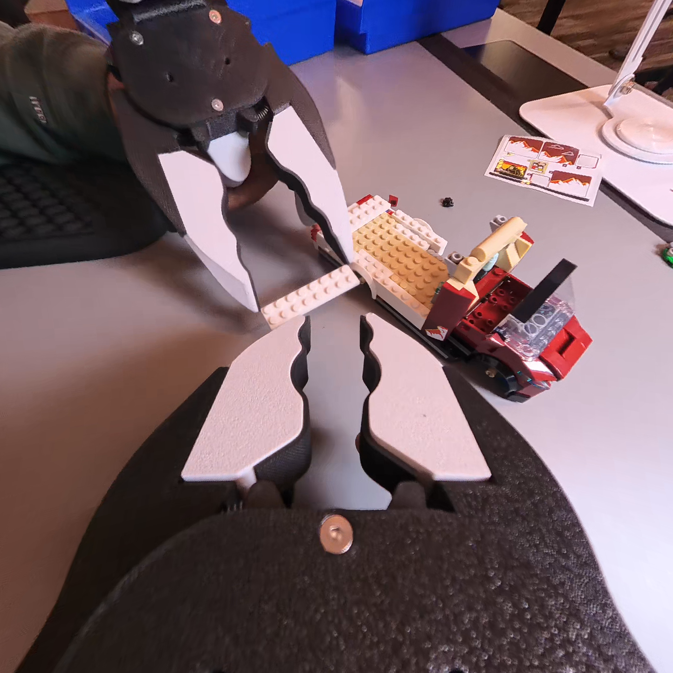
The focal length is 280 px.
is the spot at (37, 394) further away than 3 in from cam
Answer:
Yes
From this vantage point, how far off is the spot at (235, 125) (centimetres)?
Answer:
16.0 cm
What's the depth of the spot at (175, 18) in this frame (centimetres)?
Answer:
13.8 cm
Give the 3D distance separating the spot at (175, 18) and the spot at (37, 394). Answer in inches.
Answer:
8.9 in
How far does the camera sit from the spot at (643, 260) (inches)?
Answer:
8.8 in
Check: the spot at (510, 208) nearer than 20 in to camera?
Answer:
Yes
